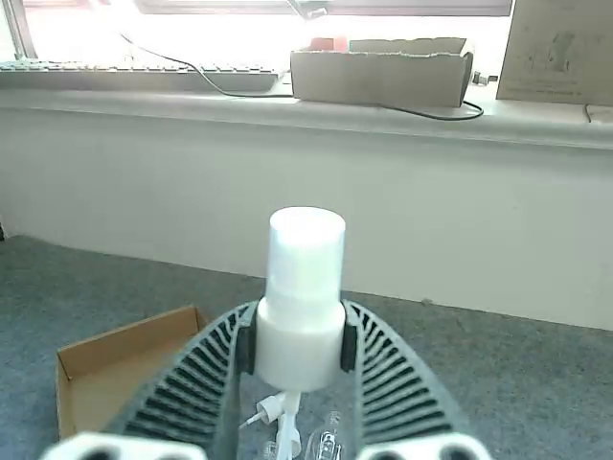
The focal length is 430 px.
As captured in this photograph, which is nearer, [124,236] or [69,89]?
[69,89]

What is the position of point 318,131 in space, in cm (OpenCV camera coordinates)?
(0.1, -11.6, 50.5)

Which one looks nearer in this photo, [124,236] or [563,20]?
[563,20]

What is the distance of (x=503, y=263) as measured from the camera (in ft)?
1.708

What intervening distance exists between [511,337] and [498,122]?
261 mm

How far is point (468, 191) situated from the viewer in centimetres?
49.0

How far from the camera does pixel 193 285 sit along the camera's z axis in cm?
62.1

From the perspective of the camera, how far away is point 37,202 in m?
0.697

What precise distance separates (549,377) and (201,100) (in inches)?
19.46

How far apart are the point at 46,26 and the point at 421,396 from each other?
90.7 cm

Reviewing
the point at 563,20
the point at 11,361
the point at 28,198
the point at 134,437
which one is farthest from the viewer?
the point at 28,198

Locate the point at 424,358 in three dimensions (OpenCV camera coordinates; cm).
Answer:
(12.2, 14.6, 49.4)

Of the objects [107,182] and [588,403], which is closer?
[588,403]

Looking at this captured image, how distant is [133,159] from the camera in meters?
0.601

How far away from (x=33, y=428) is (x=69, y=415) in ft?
0.143

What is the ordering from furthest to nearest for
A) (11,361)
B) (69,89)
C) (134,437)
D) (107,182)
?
(107,182) → (69,89) → (11,361) → (134,437)

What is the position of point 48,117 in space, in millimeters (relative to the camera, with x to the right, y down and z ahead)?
(-377, -159, 608)

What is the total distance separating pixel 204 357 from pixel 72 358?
17.83 inches

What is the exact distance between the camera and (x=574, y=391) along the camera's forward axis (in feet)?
1.481

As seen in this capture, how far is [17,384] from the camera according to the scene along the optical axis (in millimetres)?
473

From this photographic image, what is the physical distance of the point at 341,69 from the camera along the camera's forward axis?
0.439 m

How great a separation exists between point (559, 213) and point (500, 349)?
168 millimetres

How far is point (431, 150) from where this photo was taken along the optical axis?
18.87 inches
